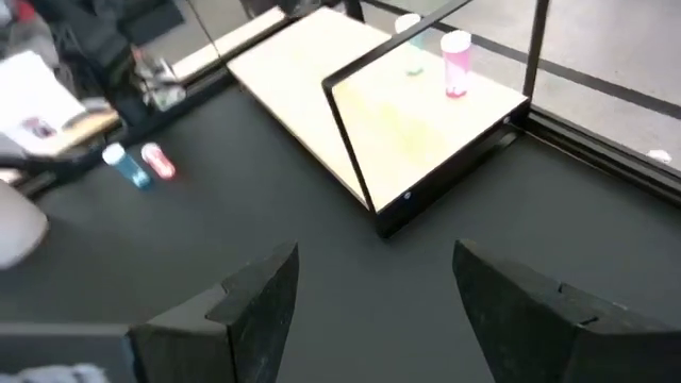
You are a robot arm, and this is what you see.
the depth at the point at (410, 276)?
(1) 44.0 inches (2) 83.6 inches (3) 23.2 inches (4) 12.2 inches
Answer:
(4)
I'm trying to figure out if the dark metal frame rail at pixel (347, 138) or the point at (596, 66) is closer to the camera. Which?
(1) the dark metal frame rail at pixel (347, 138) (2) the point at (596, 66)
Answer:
(1)
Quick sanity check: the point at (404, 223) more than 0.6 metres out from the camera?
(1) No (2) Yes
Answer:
(1)
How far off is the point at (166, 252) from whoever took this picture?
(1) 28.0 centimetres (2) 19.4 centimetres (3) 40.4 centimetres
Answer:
(3)
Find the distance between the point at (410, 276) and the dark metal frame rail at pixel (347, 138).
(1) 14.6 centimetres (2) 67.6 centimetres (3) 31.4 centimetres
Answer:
(1)
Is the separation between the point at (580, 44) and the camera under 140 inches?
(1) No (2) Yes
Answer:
(2)
